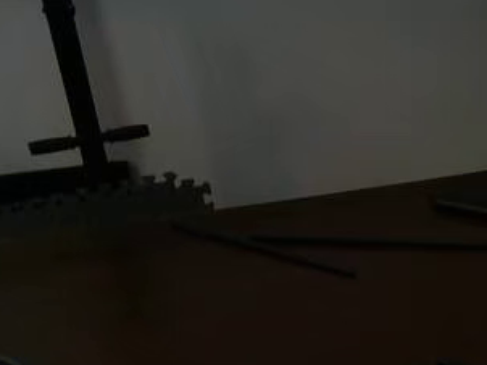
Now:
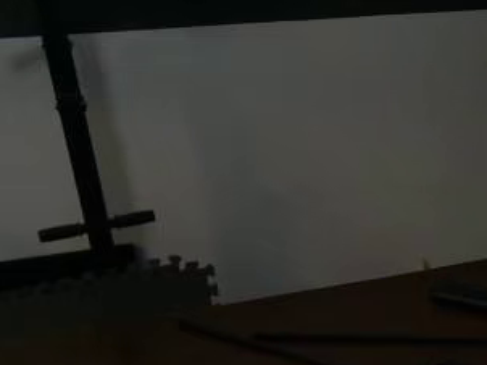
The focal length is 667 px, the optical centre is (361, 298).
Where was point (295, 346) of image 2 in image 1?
[293, 248]
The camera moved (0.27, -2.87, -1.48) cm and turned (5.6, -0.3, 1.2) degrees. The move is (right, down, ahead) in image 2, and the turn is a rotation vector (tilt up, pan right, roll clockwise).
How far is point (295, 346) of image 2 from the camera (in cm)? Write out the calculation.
Match in image 1: (293, 248)
Lens distortion: small
Corrected for the turn = (293, 248) rotated by (-5.6, 0.3, -1.2) degrees = (296, 315)
Parallax in y = 315 - 346 = -31 px
Pixels from centre = 315 - 298 = 17 px
Depth = (focal length × move down - pixels from centre × move ahead) / parallax = (667 × (-2.87) - 17 × (-1.48)) / (-31) = (-1914.29 - (-25.16)) / (-31) = -1889.13 / (-31) = 60.9 cm
